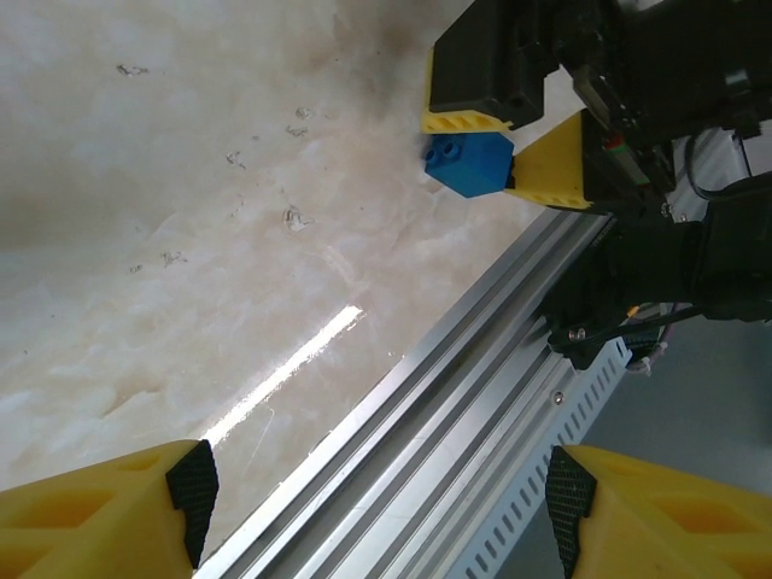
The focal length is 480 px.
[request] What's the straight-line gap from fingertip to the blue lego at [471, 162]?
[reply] 0.22 meters
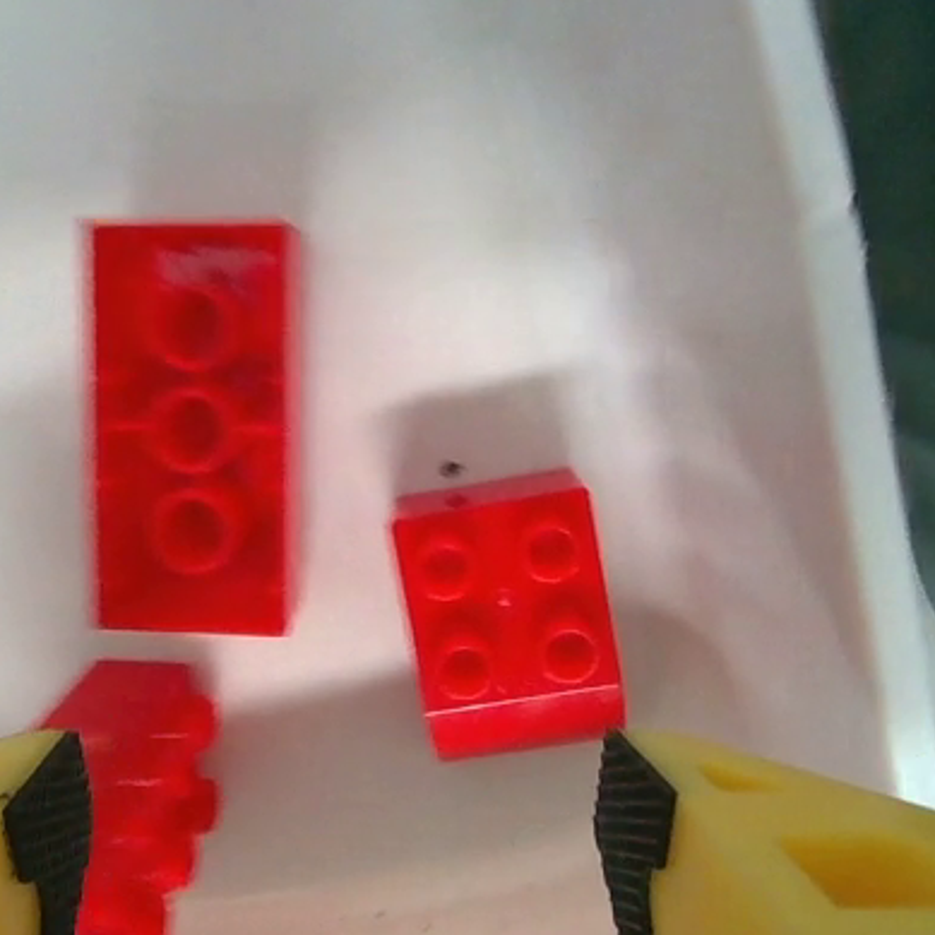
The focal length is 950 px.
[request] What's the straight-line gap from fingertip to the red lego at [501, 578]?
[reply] 0.06 meters
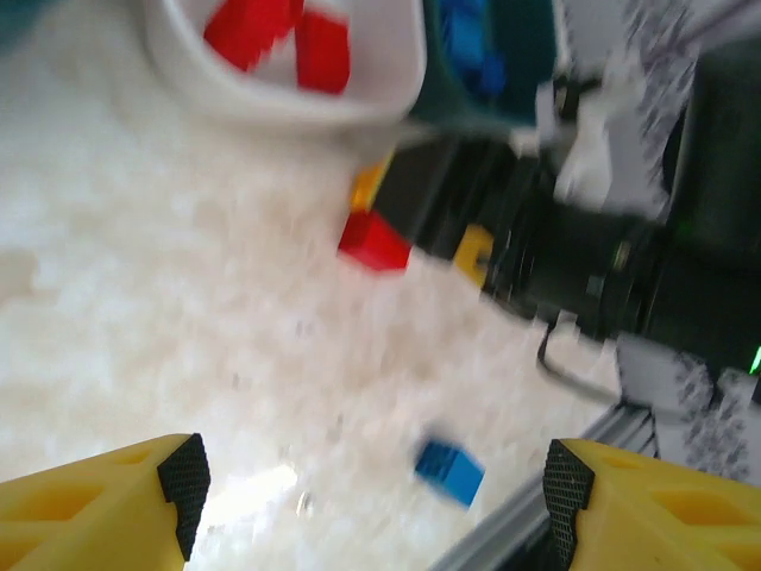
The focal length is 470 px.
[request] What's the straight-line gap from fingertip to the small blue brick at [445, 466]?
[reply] 0.28 meters
